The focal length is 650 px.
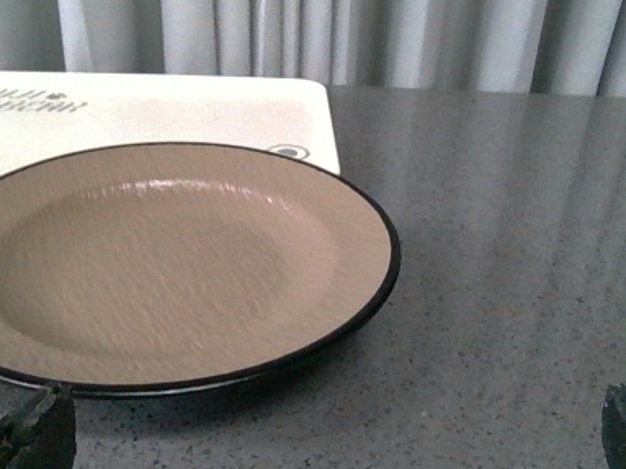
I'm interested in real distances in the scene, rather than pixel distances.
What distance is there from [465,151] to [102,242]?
336 mm

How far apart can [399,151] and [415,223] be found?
0.135 meters

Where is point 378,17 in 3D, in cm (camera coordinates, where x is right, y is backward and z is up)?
(6.9, -71.3, 23.3)

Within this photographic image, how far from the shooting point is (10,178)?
13.38 inches

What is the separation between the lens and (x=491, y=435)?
0.873 feet

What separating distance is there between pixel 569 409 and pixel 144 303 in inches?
7.62

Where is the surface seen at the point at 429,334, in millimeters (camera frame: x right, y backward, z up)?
(57, -326, -50)

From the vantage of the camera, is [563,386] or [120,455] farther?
[563,386]

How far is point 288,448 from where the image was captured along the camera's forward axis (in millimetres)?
252

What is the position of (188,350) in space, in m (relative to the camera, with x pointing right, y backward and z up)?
(-0.052, -0.269, -0.049)

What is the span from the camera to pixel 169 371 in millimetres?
227

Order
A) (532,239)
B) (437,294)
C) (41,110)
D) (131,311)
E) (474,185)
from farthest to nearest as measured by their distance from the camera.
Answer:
(41,110) > (474,185) > (532,239) > (437,294) > (131,311)

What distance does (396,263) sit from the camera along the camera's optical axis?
0.954ft

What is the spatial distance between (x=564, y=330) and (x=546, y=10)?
48.8 centimetres

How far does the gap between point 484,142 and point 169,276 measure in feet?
1.187

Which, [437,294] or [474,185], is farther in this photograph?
[474,185]

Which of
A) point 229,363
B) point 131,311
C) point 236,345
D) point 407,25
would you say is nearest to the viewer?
point 229,363

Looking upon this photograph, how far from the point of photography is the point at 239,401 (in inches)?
10.77

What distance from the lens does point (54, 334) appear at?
27.0cm

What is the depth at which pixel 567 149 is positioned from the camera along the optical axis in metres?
0.576

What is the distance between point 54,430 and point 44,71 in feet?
2.436

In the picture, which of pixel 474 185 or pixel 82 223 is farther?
pixel 474 185

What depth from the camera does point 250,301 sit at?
30.1cm
